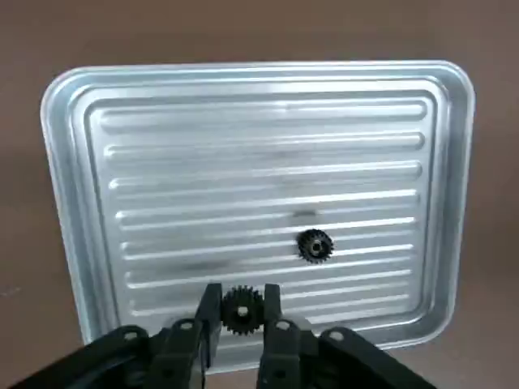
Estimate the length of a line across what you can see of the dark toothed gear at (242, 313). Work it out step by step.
Physical size: about 2.2 cm
Opposite edges: (242, 286), (242, 334)
Size in the image = 334 - 286 = 48 px
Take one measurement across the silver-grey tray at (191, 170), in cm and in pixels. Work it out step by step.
Physical size: about 25.8 cm
Opposite edges: (57, 204), (464, 204)
Size in the image = 464 - 57 = 407 px
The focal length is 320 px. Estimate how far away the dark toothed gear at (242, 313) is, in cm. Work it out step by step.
Distance = focal length * physical size / size in the image = 320 * 2.2 / 48 = 14.7 cm
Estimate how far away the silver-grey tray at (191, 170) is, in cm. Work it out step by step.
Distance = focal length * physical size / size in the image = 320 * 25.8 / 407 = 20.3 cm
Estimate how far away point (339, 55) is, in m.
0.193
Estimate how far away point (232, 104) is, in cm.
18.8
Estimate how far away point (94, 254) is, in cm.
19.2
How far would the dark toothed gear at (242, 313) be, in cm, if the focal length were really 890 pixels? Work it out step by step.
Distance = focal length * physical size / size in the image = 890 * 2.2 / 48 = 40.8 cm
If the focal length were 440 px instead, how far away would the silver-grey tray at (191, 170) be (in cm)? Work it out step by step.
Distance = focal length * physical size / size in the image = 440 * 25.8 / 407 = 27.9 cm
